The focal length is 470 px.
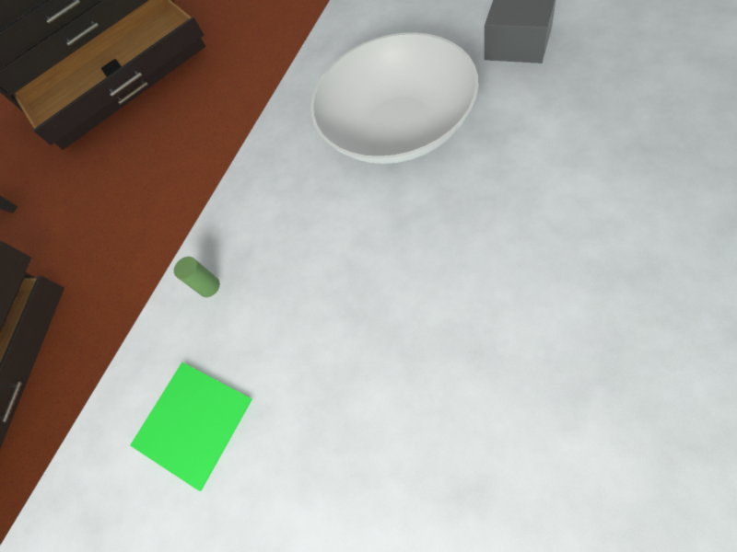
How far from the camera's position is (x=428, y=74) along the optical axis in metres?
0.506

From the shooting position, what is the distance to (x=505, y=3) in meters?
0.488

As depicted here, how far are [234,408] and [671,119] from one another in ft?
1.563

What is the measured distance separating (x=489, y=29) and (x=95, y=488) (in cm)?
57.1

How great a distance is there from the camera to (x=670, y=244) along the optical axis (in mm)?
385

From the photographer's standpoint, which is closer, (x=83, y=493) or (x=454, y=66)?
(x=83, y=493)

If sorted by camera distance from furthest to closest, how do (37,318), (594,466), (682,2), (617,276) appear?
(37,318) > (682,2) > (617,276) > (594,466)

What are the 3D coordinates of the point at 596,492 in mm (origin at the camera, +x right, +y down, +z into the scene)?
(157, 149, 321)

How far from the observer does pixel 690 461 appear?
31.7cm

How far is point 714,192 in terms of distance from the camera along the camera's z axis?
0.396 metres

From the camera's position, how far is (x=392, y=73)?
51.9cm

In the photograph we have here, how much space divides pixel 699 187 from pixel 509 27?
237 mm

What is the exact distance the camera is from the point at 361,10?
0.602 meters

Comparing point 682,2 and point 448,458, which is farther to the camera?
point 682,2

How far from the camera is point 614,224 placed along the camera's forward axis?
40.2 centimetres

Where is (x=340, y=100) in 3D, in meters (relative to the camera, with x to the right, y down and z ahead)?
(-0.031, -0.192, 0.510)

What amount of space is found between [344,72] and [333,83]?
0.019 m
